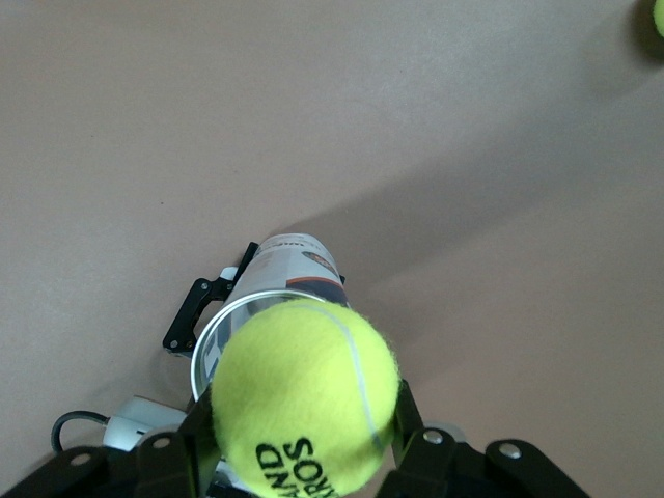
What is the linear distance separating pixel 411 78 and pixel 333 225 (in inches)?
5.70

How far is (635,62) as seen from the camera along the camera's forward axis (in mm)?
357

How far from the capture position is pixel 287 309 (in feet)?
0.442

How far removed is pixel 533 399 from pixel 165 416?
35.5cm

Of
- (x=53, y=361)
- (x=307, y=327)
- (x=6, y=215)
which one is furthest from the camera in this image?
(x=53, y=361)

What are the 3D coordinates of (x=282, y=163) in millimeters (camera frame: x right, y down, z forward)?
(-45, -76, 351)

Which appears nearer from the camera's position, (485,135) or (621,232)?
(485,135)

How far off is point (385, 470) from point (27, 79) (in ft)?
1.566

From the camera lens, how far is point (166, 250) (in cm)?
35.5

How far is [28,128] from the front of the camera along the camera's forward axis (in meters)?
0.330

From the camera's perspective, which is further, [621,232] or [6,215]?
[621,232]

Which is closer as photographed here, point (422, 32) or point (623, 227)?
point (422, 32)

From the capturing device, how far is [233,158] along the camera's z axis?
1.139ft

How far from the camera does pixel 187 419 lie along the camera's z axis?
0.126 metres

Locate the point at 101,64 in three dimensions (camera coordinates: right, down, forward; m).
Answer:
(-0.192, -0.153, 0.327)

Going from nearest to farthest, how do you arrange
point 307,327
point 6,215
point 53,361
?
point 307,327 < point 6,215 < point 53,361

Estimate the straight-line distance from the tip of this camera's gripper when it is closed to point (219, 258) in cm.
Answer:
22.3

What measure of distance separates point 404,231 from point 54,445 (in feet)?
1.232

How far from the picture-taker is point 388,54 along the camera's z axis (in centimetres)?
34.2

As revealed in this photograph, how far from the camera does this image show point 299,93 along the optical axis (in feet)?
1.123

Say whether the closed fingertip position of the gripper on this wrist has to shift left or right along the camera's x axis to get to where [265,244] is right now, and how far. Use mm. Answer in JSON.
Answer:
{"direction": "left", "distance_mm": 48}

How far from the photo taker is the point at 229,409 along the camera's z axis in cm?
12.0

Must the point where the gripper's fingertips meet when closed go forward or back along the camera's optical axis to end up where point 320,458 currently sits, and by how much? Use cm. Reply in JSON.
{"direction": "back", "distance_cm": 5.1}

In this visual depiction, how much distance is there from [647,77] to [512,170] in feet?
0.482

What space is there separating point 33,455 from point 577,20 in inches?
24.97

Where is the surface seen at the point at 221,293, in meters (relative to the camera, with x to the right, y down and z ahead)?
(-0.096, 0.036, 0.343)

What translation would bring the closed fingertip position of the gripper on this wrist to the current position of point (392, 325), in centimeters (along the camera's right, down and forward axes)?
(6.6, 1.1, 21.9)
